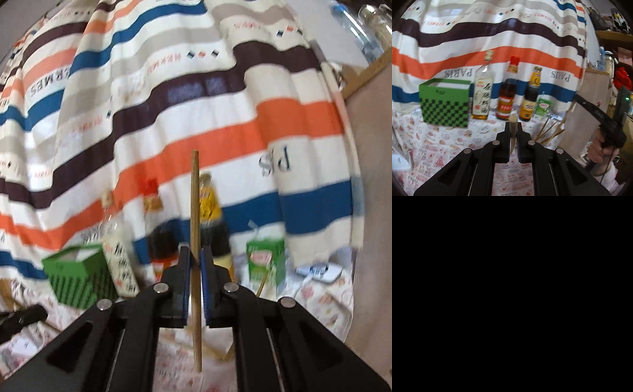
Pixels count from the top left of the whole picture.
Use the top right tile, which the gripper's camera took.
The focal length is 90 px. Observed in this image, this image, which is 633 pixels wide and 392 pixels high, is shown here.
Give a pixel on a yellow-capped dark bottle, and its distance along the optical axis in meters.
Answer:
[530, 96], 0.371 meters

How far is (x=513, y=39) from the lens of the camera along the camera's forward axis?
1.005 ft

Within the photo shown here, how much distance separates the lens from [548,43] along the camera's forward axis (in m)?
0.328

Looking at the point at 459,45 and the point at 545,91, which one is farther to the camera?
the point at 545,91

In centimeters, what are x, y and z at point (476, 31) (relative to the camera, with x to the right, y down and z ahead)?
(-12.5, -24.6, 24.5)

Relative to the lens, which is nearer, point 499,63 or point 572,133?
point 499,63

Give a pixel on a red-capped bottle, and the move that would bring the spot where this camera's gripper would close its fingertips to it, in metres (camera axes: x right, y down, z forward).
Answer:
(506, 96), offset (-0.017, -0.050, 0.213)

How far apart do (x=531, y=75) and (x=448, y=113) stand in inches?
13.09

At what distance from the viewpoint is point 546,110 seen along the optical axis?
425 mm

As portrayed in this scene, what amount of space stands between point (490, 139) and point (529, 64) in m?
0.342

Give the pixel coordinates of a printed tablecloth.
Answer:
(437, 144)

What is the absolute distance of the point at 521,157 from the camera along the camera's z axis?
6.5 cm

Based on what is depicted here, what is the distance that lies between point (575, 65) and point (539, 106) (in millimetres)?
275

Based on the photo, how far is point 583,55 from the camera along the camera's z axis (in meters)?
0.357

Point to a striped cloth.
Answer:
[497, 37]

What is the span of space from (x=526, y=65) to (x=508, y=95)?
0.141m

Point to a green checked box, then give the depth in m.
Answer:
(444, 104), 0.216 m

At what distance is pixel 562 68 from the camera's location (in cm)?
36.8

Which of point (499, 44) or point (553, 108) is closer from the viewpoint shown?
point (499, 44)

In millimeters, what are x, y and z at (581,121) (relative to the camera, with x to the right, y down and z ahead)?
(372, 110, 381)

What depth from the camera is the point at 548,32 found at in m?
0.302

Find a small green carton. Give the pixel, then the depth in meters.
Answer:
(543, 107), 0.427 meters

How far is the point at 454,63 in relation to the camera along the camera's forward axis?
27.8cm
